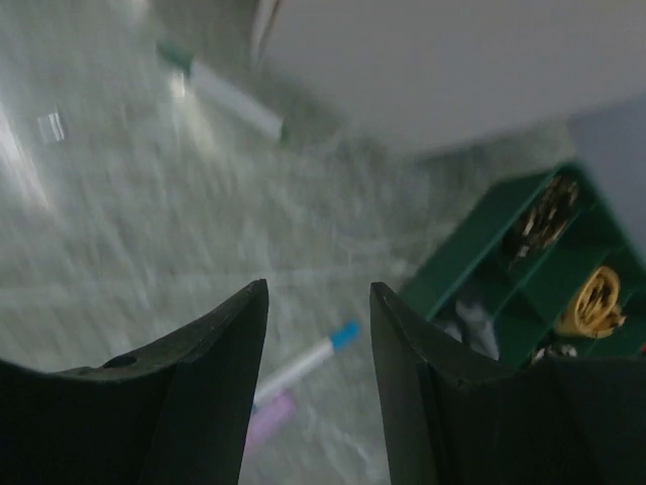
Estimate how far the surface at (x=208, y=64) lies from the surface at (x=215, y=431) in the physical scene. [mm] roughly 320 millimeters
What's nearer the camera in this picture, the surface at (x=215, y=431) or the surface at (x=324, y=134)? the surface at (x=215, y=431)
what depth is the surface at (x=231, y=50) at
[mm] roughly 338 millimeters
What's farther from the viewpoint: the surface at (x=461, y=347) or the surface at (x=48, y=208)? the surface at (x=48, y=208)
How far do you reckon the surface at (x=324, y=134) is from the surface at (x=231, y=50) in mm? roughly 107 millimeters
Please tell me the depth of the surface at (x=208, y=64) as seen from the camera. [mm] roughly 332 millimeters
